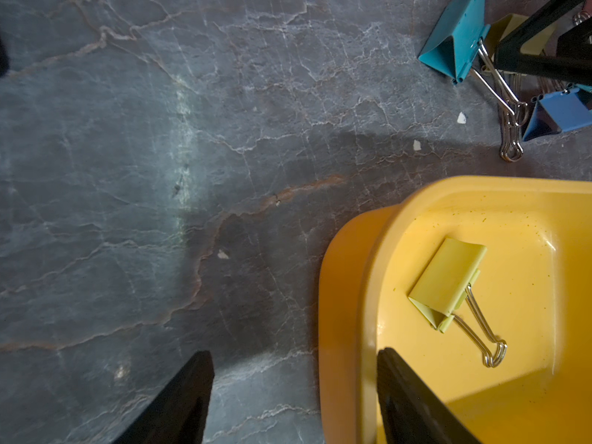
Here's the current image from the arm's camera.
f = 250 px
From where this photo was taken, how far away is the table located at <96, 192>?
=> about 112mm
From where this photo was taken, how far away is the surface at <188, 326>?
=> about 124mm
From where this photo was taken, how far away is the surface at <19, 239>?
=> about 103mm
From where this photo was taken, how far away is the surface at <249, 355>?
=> about 133mm
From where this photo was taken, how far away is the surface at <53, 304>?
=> about 106mm
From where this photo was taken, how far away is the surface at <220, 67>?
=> about 131mm
